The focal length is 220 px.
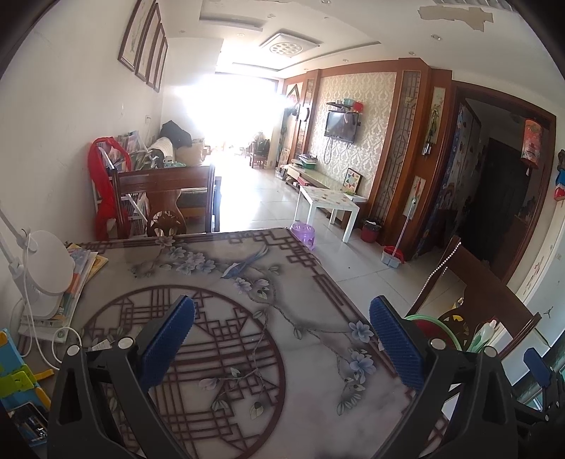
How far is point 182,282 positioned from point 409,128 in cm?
261.0

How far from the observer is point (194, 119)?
3.01 metres

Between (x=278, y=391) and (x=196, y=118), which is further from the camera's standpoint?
(x=196, y=118)

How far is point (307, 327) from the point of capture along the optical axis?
1.456 ft

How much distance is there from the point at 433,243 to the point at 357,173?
148.8 centimetres

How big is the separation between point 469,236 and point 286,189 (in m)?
3.49

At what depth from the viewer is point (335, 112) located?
2.99m

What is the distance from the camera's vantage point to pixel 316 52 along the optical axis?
8.098 feet

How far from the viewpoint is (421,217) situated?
2.02 metres

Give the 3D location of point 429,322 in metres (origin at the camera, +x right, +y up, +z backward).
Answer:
(0.439, -0.254, -0.506)

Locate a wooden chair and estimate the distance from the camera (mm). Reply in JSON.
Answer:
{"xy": [166, 198], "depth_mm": 734}

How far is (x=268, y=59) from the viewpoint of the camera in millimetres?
3071

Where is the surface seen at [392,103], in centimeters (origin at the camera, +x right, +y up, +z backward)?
(135.0, 165.4, -205.6)

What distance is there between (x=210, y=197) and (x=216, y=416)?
29.06 inches

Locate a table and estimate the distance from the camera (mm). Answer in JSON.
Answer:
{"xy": [304, 357], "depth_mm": 375}

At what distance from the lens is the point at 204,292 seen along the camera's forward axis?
0.48m

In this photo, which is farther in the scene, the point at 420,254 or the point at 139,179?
the point at 420,254

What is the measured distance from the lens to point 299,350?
0.39m

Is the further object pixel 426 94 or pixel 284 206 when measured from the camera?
pixel 284 206

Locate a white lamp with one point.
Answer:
(46, 272)
